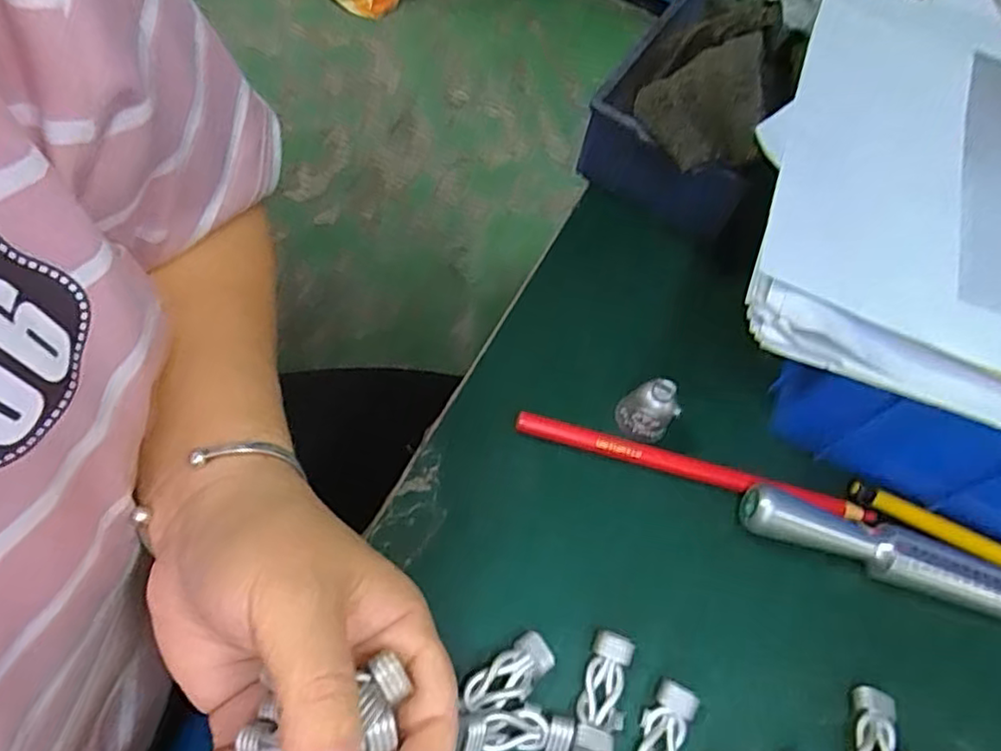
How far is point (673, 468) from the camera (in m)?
0.287
